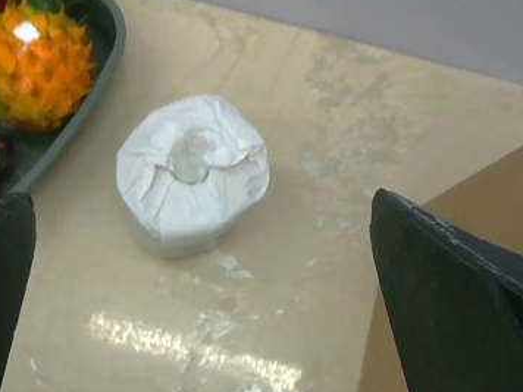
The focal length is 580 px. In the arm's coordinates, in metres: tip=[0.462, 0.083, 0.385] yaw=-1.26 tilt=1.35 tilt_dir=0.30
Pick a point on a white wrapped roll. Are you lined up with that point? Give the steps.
White wrapped roll: pixel (191, 172)
Where the gripper would land, going straight down: (171, 357)
Gap right in the picture ~ 0.009 m
Gap up in the picture ~ 0.115 m
Picture right, in the arm's axes = (cos(yaw), sin(yaw)) = (cos(-1.26), sin(-1.26)) = (0.306, -0.952)
Picture up, in the arm's axes = (-sin(yaw), cos(yaw)) = (0.952, 0.306)
Move = gap right * picture right + gap up * picture up = 0.009 * (0.306, -0.952) + 0.115 * (0.952, 0.306) = (0.112, 0.027) m
Target = tip + move = (0.462, 0.083) + (0.112, 0.027) = (0.574, 0.110) m
Distance to move = sqrt(0.112**2 + 0.027**2) = 0.115 m
Lined up (within 0.02 m)? 0.115 >= 0.02, so no
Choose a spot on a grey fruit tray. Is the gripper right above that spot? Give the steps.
Grey fruit tray: pixel (100, 24)
Where the gripper would land, going straight down: (171, 357)
Gap right in the picture ~ -0.077 m
Gap up in the picture ~ 0.287 m
Picture right, in the arm's axes = (cos(yaw), sin(yaw)) = (cos(-1.26), sin(-1.26)) = (0.306, -0.952)
Picture up, in the arm's axes = (-sin(yaw), cos(yaw)) = (0.952, 0.306)
Move = gap right * picture right + gap up * picture up = -0.077 * (0.306, -0.952) + 0.287 * (0.952, 0.306) = (0.250, 0.161) m
Target = tip + move = (0.462, 0.083) + (0.250, 0.161) = (0.712, 0.244) m
Distance to move = sqrt(0.250**2 + 0.161**2) = 0.297 m
Lined up (within 0.02 m)? 0.297 >= 0.02, so no
